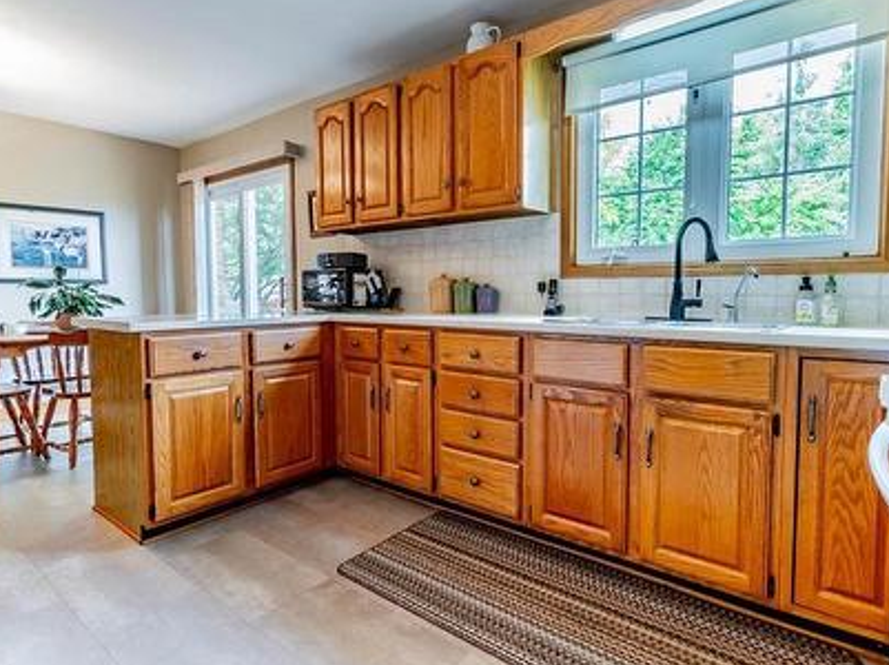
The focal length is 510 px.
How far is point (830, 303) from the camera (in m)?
1.788
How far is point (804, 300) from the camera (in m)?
1.827
